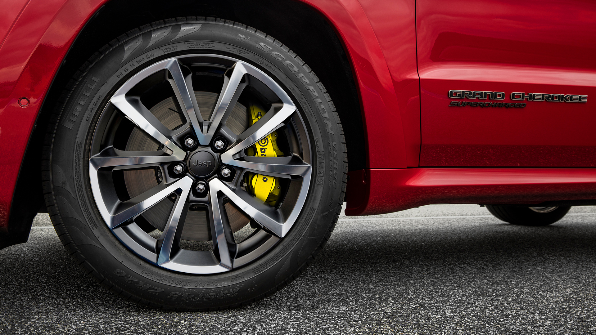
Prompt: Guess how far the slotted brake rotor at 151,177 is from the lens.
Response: 141 centimeters

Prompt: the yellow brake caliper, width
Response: 11 centimeters

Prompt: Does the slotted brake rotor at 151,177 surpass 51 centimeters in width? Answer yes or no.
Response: no

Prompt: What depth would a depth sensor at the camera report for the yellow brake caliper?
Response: 144 centimeters

